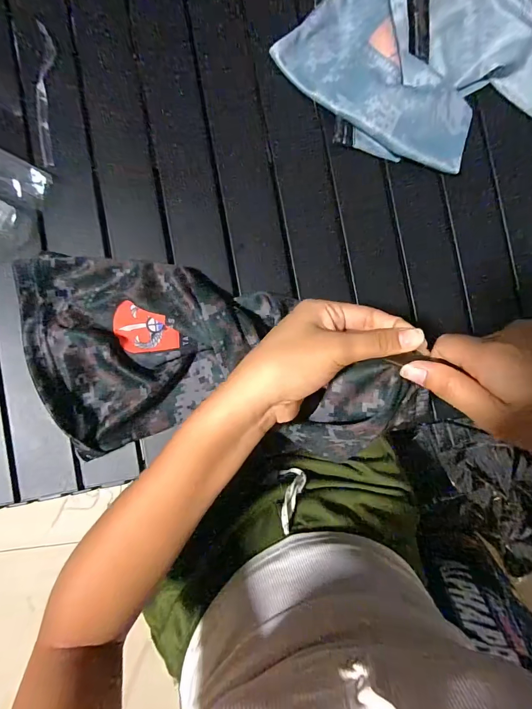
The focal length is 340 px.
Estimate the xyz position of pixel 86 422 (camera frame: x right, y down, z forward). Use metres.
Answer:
(-0.164, 0.062, 0.313)

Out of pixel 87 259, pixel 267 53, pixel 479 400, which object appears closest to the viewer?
pixel 479 400

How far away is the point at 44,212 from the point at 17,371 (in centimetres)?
15.6

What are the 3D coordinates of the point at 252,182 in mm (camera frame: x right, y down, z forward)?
(-14, -177, 353)

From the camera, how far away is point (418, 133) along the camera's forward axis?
33.8 cm

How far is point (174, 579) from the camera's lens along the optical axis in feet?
1.188

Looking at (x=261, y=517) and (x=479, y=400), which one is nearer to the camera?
(x=479, y=400)

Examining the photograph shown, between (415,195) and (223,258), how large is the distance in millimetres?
212

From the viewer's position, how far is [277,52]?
13.77 inches

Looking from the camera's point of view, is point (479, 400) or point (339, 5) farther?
point (339, 5)

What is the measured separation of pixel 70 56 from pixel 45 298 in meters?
0.241

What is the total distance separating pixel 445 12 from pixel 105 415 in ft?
1.792

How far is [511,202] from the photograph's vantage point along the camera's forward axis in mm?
368

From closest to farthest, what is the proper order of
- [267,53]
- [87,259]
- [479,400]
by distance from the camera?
[479,400], [87,259], [267,53]

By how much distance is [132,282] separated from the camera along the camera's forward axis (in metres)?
0.321

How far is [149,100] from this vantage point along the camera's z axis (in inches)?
13.63

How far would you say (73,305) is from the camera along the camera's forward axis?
32.4 centimetres

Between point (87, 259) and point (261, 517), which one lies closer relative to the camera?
point (87, 259)

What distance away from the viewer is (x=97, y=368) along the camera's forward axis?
314 mm

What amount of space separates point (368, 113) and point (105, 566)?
44.2 cm

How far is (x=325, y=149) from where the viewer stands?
0.351m

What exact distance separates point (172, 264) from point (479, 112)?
36.2 centimetres

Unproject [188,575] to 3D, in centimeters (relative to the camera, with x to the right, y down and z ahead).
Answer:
(-8.2, 23.4, 36.2)
